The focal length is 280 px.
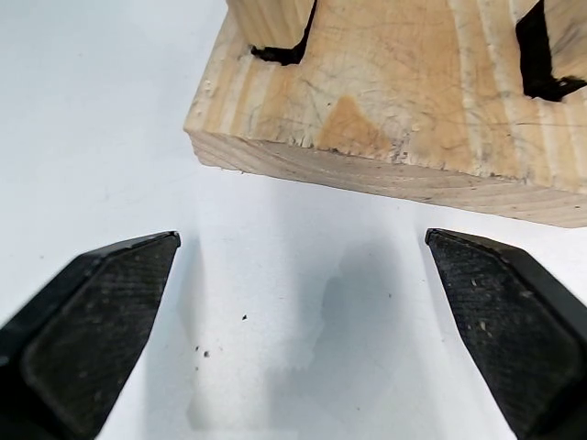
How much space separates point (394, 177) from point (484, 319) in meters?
0.06

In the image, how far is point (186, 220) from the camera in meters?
0.12

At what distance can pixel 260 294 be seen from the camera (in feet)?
0.35

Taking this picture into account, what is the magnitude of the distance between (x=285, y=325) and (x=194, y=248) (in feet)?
0.16

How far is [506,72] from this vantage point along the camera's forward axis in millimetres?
106

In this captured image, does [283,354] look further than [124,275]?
Yes

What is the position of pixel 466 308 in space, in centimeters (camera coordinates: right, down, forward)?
(4.7, 2.2, 7.8)

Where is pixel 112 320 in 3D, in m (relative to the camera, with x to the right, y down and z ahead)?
(-0.044, 0.022, 0.066)

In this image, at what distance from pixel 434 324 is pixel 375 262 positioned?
30 millimetres

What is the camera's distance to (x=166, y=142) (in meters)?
0.13

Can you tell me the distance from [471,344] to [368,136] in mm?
71

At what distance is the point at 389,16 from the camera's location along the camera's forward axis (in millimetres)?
115

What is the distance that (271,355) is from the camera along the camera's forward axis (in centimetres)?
10.1

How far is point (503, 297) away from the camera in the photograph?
0.209ft

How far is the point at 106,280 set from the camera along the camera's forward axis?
0.07m

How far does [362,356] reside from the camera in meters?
0.10

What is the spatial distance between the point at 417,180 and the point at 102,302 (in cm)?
10.3

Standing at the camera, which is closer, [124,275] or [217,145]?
[124,275]

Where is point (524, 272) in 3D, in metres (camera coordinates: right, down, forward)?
(0.049, 0.009, 0.060)
